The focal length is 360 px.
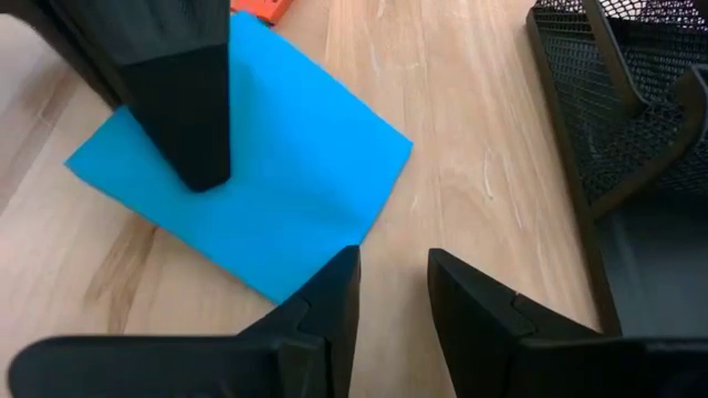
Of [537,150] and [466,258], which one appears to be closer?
[466,258]

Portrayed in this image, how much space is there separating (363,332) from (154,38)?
0.09 m

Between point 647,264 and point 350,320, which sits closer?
point 350,320

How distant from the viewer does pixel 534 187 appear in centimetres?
13.3

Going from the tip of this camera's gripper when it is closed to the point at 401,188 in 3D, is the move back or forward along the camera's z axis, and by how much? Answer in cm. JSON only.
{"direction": "forward", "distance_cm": 1.8}

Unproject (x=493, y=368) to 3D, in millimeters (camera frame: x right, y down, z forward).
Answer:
(25, 31, 64)

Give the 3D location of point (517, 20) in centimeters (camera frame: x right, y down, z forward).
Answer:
(8.5, -9.5, 18.6)

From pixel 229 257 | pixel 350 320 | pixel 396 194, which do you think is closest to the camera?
pixel 350 320

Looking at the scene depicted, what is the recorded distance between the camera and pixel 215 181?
0.335 feet

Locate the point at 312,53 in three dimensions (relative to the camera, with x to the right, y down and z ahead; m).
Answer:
(-0.019, -0.066, 0.159)

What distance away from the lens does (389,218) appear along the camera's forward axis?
12.1 centimetres

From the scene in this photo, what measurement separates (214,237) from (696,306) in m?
0.15

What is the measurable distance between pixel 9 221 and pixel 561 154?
19.5 centimetres

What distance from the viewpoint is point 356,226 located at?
0.382 ft

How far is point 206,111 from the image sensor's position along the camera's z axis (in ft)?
0.30

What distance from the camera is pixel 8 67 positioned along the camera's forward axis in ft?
0.46

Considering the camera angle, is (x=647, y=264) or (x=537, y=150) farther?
(x=537, y=150)

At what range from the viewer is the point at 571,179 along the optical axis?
134 millimetres

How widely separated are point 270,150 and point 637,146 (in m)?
0.11

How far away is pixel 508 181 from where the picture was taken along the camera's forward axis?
0.435 ft

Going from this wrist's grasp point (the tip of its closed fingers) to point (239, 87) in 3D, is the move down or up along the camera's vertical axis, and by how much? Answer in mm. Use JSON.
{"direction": "up", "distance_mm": 52}

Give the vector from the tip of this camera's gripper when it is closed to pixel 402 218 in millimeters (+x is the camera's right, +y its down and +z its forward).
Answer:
(5, -12, 12)

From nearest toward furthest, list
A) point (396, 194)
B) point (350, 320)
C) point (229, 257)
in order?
1. point (350, 320)
2. point (229, 257)
3. point (396, 194)

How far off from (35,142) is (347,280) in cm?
12.6

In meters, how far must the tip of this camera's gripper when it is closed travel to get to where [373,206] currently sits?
0.02

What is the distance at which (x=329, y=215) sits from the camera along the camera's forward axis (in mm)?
114

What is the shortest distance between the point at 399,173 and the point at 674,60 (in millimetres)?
136
